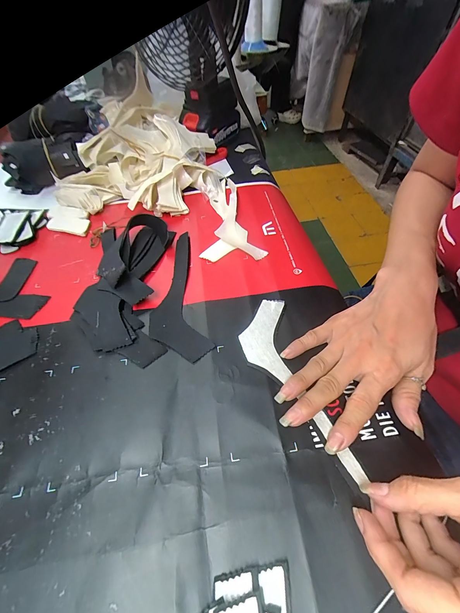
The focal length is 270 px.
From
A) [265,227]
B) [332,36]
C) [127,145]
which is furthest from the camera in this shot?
[332,36]

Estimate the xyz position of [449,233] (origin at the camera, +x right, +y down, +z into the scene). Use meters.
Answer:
(0.191, -0.064, 0.232)

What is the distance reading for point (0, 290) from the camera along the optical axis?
321 millimetres

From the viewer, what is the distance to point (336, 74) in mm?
1698

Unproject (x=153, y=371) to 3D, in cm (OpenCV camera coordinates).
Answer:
(-7.3, 6.2, 25.4)

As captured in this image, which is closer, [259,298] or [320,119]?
[259,298]

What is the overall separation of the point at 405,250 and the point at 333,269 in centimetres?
118.6

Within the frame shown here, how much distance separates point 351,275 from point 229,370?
4.094 feet

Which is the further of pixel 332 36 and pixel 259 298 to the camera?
pixel 332 36

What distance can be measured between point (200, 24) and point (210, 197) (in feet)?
0.649

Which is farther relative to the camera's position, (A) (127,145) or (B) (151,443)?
(A) (127,145)

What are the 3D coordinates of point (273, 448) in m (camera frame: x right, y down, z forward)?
(0.034, 0.113, 0.211)

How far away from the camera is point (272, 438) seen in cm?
21.6

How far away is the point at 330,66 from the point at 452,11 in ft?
2.258

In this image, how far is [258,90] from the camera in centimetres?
59.7

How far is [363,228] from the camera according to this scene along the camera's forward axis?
1.468 meters

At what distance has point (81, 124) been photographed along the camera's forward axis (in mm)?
470

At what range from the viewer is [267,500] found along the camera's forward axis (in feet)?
0.625

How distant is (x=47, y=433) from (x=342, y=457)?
24.2cm

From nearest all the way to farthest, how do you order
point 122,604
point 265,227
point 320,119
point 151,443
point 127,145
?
point 122,604 < point 151,443 < point 265,227 < point 127,145 < point 320,119

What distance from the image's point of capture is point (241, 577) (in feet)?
0.539

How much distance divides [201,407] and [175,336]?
77 millimetres

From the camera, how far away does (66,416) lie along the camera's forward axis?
0.762 ft
